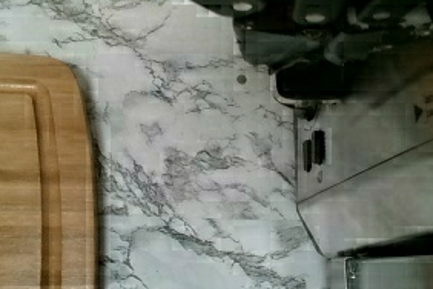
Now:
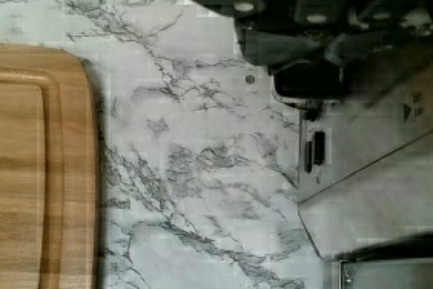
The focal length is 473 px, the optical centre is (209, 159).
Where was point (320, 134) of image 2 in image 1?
[319, 134]
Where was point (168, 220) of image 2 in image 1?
[167, 225]
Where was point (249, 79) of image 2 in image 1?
[240, 79]
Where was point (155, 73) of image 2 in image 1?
[146, 76]
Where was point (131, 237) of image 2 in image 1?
[130, 243]
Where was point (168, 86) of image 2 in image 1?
[159, 89]
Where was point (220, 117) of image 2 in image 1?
[214, 118]
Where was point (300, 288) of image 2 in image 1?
[301, 285]
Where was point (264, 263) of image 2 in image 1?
[265, 263]
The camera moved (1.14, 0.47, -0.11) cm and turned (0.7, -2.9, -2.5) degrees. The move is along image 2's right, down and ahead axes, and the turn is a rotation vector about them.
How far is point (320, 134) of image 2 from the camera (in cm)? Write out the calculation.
Same point in image 1: (319, 134)
Lens distortion: small
With the camera's turn undone = (319, 134) rotated by (-0.7, 2.9, 2.5) degrees = (345, 145)
Disparity in x = 345 - 320 = 25 px
Pixels from centre = 345 - 209 = 136 px
Depth = (focal length * move right - pixels from centre * move ahead) / disparity = (473 * 1.14 - 136 * (-0.11)) / 25 = (539.22 - (-14.96)) / 25 = 554.18 / 25 = 22.2 cm
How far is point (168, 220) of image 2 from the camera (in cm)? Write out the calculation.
Same point in image 1: (167, 225)
Lens distortion: small
With the camera's turn undone = (167, 225) rotated by (-0.7, 2.9, 2.5) degrees = (188, 229)
Disparity in x = 188 - 168 = 20 px
Pixels from centre = 188 - 209 = -21 px
Depth = (focal length * move right - pixels from centre * move ahead) / disparity = (473 * 1.14 - (-21) * (-0.11)) / 20 = (539.22 - 2.31) / 20 = 536.91 / 20 = 26.8 cm
